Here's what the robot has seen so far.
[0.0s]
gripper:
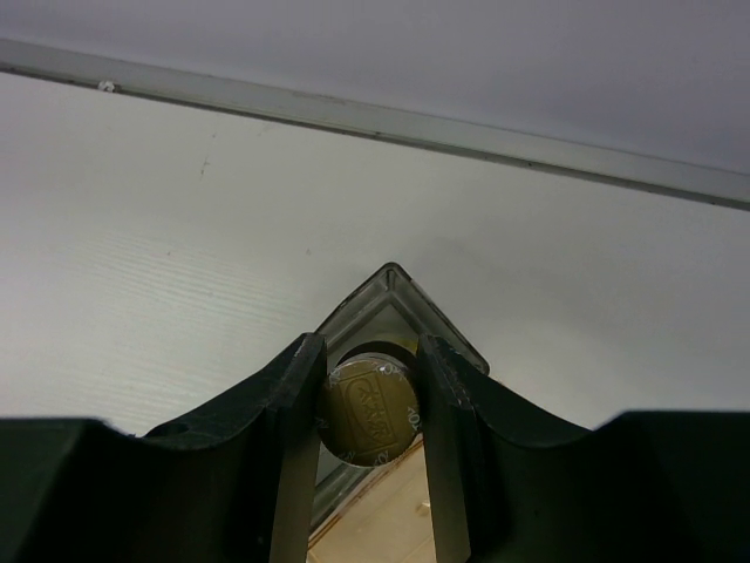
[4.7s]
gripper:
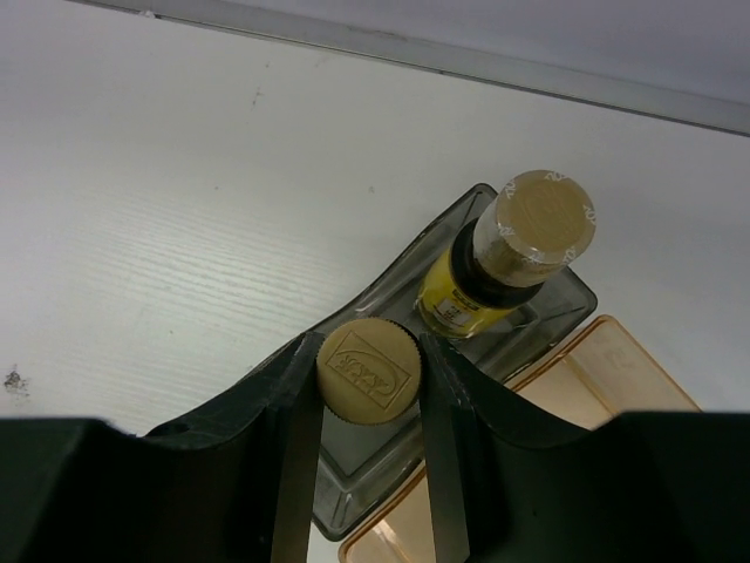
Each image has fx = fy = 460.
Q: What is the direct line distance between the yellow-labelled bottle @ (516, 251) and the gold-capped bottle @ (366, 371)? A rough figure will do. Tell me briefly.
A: My estimate is 5 cm.
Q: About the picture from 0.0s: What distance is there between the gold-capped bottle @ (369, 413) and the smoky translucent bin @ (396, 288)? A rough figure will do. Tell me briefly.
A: That's roughly 14 cm.
